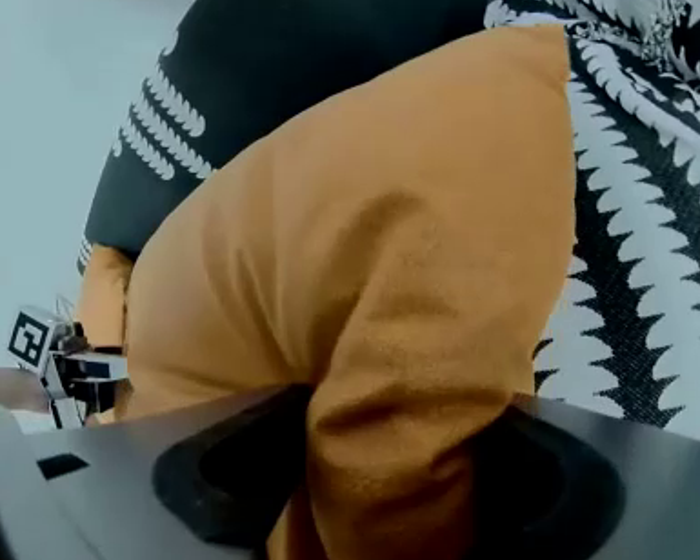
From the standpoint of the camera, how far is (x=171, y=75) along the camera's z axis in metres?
0.332

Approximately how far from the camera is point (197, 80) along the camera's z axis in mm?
339

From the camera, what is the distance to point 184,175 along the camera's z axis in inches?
18.66

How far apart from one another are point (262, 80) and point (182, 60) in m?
0.138

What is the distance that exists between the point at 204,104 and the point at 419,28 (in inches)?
13.51

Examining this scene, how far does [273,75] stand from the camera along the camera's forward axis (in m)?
0.332

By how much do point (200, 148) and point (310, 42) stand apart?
26.2 centimetres

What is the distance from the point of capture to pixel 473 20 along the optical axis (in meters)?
0.244

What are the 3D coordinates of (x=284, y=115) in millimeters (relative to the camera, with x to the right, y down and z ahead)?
(-106, -249, 377)

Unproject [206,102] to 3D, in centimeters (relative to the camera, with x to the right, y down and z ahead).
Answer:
(-23.7, -27.4, 36.6)

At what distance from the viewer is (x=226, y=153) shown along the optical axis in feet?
1.430

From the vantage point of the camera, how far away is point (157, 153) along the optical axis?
1.442ft

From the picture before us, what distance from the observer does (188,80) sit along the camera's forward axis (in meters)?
0.338

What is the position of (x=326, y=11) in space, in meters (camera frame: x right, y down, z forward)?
(-0.041, -0.340, 0.260)

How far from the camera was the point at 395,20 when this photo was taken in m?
0.260
